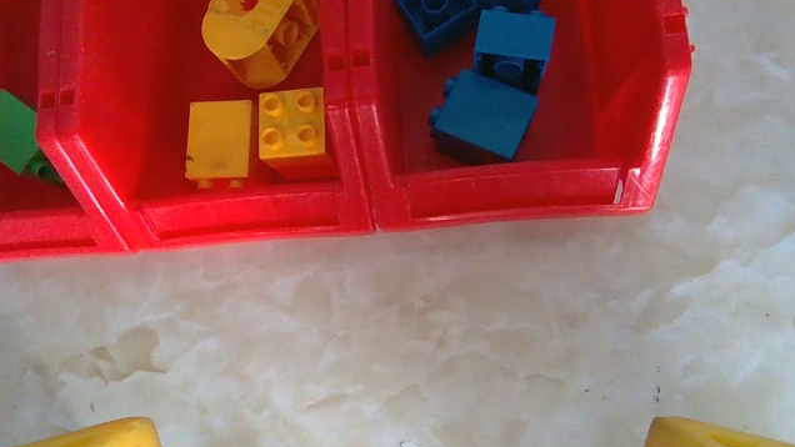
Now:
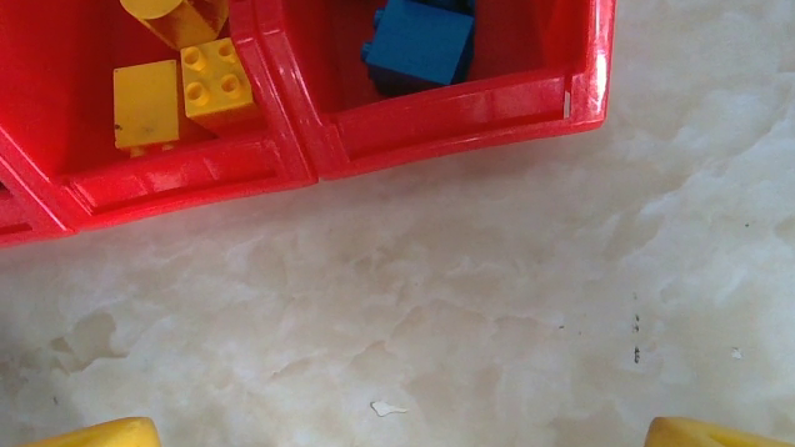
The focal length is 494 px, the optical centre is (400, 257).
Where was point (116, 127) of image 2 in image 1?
[188, 158]
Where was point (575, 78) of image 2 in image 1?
[631, 171]
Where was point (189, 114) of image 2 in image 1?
[262, 156]
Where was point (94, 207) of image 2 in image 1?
[159, 233]
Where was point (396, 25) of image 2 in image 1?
[466, 96]
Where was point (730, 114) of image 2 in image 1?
[761, 209]
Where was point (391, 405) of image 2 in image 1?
[420, 446]
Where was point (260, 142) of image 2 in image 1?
[329, 192]
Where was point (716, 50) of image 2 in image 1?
[754, 149]
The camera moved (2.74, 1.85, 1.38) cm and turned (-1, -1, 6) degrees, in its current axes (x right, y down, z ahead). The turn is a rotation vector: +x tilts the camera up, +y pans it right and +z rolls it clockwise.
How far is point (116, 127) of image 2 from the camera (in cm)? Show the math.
Same point in image 1: (188, 158)
Lens distortion: small
Corrected for the turn = (188, 158) rotated by (1, 1, -6) degrees = (188, 172)
Disparity in x = 188 - 116 = 72 px
Pixels from centre = 188 - 400 = -212 px
Depth = (focal length * move right - pixels from centre * move ahead) / disparity = (494 * 2.74 - (-212) * 1.38) / 72 = (1353.56 - (-292.56)) / 72 = 1646.12 / 72 = 22.9 cm
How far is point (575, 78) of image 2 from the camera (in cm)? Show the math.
Same point in image 1: (631, 171)
Lens distortion: small
Corrected for the turn = (631, 171) rotated by (1, 1, -6) degrees = (632, 137)
Disparity in y = 137 - 78 = 59 px
Pixels from centre = 137 - 257 = -120 px
Depth = (focal length * move down - pixels from centre * move ahead) / disparity = (494 * 1.85 - (-120) * 1.38) / 59 = (913.9 - (-165.6)) / 59 = 1079.5 / 59 = 18.3 cm
